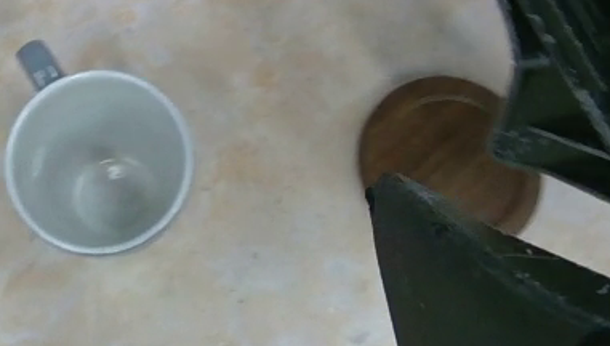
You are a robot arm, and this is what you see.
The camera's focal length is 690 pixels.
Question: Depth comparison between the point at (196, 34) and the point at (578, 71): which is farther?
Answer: the point at (196, 34)

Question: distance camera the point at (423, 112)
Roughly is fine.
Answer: I'd estimate 36 cm.

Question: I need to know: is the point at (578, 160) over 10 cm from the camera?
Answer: yep

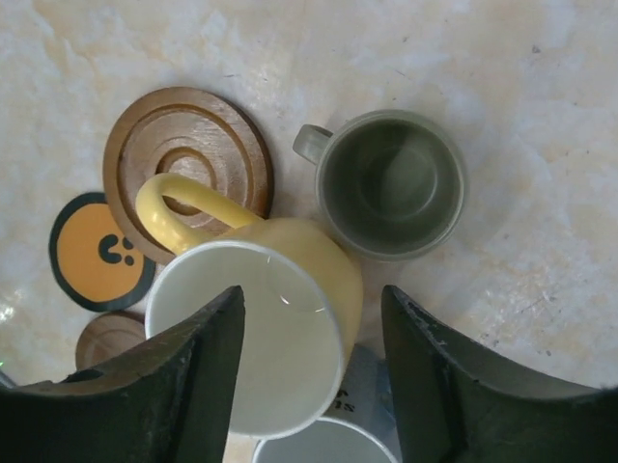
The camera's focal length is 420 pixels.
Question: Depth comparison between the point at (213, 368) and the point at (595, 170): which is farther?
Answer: the point at (595, 170)

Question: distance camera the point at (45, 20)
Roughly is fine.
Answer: I'd estimate 27 cm.

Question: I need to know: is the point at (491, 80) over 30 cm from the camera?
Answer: nope

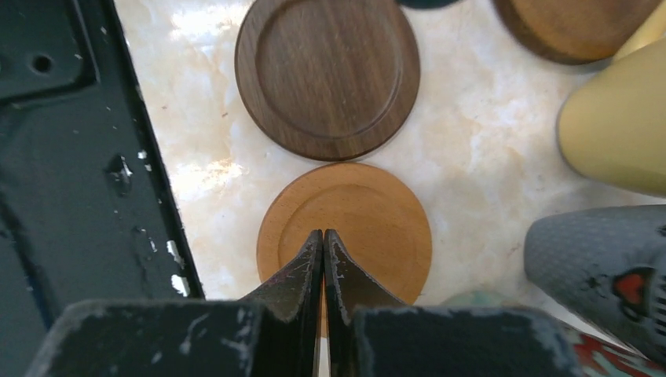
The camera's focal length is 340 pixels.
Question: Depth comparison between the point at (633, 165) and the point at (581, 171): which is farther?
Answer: the point at (581, 171)

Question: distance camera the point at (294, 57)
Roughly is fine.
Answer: I'd estimate 16 cm.

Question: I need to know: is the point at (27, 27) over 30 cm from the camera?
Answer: nope

